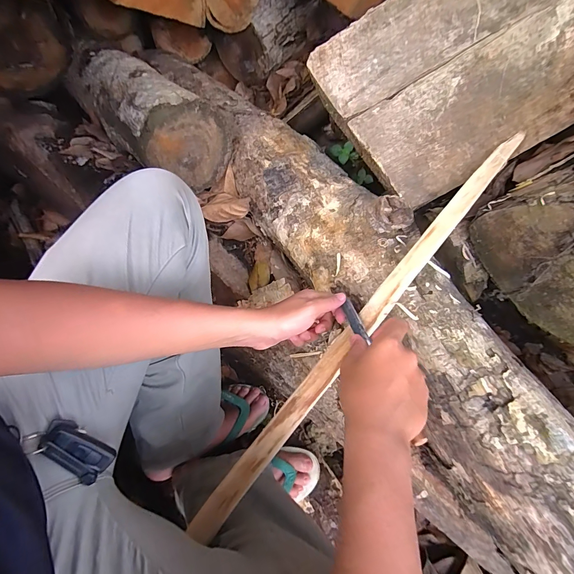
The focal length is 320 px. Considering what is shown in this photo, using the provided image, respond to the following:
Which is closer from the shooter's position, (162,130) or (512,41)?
(512,41)

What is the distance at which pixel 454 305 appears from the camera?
1.528 ft

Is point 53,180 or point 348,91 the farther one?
point 53,180

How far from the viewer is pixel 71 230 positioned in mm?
417

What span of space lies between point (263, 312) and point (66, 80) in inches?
41.28

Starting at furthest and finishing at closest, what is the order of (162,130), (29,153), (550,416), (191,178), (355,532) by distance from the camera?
1. (29,153)
2. (191,178)
3. (162,130)
4. (550,416)
5. (355,532)

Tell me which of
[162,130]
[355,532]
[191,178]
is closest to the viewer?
[355,532]

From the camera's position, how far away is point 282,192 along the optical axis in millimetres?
613

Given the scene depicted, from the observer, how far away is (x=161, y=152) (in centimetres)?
61.8

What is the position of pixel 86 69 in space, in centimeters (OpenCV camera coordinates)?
(-50.5, -54.7, 81.1)

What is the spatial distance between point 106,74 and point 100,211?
537 millimetres

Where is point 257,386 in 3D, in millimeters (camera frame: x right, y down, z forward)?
(-62, 206, 670)

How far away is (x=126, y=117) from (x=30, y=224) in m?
0.492

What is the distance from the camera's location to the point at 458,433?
40.4 centimetres

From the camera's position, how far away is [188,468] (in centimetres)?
54.7

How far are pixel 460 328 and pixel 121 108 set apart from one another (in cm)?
75.7

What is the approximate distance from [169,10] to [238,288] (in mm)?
735

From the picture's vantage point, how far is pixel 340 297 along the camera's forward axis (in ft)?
1.436

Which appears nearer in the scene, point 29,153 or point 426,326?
point 426,326

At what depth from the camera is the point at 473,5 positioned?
0.464 metres

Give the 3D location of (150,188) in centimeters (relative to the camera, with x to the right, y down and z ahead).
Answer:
(-18.0, -12.9, 42.4)

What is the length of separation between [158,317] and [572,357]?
3.364 feet

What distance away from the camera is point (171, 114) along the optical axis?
0.584 metres
